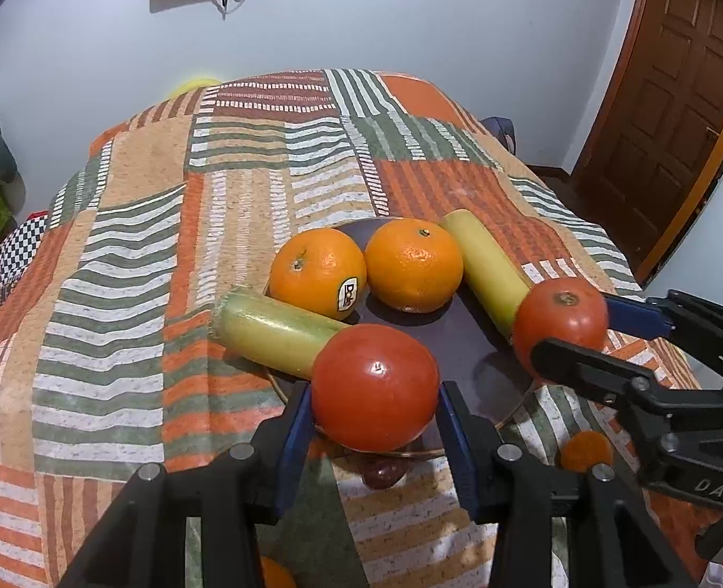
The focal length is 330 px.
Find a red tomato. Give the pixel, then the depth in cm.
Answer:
[375, 388], 9.8 cm

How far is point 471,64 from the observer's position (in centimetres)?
113.2

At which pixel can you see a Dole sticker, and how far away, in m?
(347, 295), 0.189 m

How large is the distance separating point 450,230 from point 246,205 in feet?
0.668

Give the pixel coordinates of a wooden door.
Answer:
(668, 103)

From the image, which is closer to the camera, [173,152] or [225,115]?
[173,152]

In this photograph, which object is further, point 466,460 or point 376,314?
point 376,314

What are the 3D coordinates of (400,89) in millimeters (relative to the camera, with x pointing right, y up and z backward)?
(65, 369, -500)

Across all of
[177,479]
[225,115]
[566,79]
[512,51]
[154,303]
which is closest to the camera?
[177,479]

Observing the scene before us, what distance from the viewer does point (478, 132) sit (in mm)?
490

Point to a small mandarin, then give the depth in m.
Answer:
(586, 450), 0.141 m

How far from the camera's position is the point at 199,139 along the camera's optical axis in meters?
0.328

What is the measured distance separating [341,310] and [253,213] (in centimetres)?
17.7

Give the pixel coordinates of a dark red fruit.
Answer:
(383, 473)

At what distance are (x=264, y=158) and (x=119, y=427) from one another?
31.1 centimetres

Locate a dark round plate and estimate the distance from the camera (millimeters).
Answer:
[461, 331], 220 millimeters

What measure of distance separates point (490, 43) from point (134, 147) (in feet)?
4.821

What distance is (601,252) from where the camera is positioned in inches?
12.16

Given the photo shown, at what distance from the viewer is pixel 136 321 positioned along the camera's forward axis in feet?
0.704

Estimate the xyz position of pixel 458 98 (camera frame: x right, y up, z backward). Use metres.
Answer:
(0.434, 0.912, -1.267)

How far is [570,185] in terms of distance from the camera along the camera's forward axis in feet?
5.878

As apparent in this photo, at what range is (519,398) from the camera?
17.2cm

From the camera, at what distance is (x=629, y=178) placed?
1.335 meters
